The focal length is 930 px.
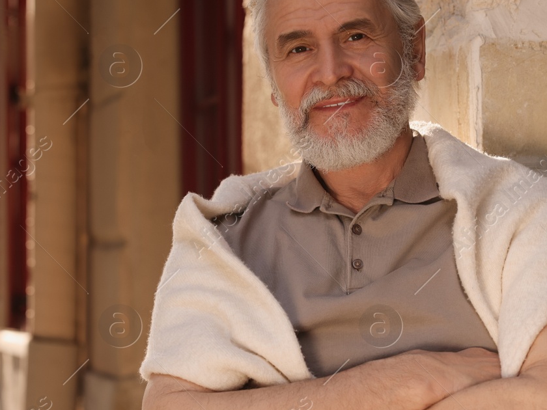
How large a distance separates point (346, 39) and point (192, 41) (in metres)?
2.75

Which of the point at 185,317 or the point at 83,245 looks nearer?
the point at 185,317

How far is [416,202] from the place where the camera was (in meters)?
1.71

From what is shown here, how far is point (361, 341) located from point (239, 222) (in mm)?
350

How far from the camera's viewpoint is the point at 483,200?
1637mm

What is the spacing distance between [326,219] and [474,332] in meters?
0.35

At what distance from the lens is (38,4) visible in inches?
190

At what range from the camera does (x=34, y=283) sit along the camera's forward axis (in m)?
4.92

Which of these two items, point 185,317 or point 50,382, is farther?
point 50,382

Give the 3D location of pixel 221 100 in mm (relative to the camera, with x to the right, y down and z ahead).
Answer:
(-229, -457, 4034)

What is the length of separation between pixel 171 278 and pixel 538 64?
0.87 metres

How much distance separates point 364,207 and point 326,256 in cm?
12

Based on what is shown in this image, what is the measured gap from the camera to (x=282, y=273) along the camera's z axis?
172 cm

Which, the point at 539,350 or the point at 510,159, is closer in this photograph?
the point at 539,350

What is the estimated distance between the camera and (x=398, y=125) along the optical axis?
177cm

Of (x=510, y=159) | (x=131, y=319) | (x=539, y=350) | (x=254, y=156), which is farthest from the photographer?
(x=131, y=319)

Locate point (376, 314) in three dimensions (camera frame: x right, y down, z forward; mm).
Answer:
(179, 192, 1624)

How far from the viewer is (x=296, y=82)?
1809mm

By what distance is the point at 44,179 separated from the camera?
4.87m

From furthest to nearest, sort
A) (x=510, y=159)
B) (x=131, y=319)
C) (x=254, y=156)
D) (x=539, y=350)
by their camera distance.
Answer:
(x=131, y=319) → (x=254, y=156) → (x=510, y=159) → (x=539, y=350)

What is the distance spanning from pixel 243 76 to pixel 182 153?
5.33 feet

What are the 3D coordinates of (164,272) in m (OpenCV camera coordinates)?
(-0.21, 0.13, 1.76)

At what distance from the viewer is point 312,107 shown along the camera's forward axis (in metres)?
1.79
